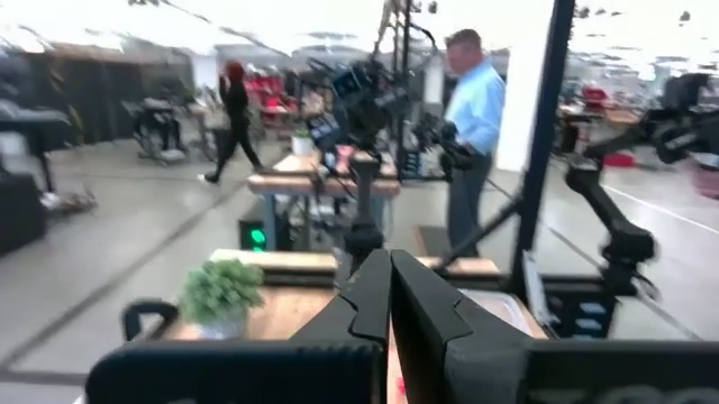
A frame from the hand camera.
Prompt: How far is the point at (567, 354) from where the picture was taken, in m? Reply in plain English.
Response: I'd say 0.04 metres.

Prompt: What's the distance to the point at (179, 260) from the camera position, in m? Reply in plain English.
Response: Estimated at 2.42 metres.

Prompt: As seen in the photo, which lies farther from the camera: the point at (269, 227) or the point at (560, 80)? Reply in plain English.
Response: The point at (269, 227) is deeper.

Prompt: How far does the camera sit from the point at (251, 244), in m? Reply in plain English.
Response: 2.06 metres, roughly.

Prompt: Looking at this photo, is the point at (79, 359) farther from the camera than the point at (192, 102)?
Response: no

Prompt: Measure how far the point at (567, 354) and the point at (251, 244) are from each other. [m] Reply in plain English.
Response: Approximately 2.14 metres.

Prompt: From the point at (79, 359), how far is the point at (192, 102), in m? Reply in plain English.
Response: Close to 3.78 metres.

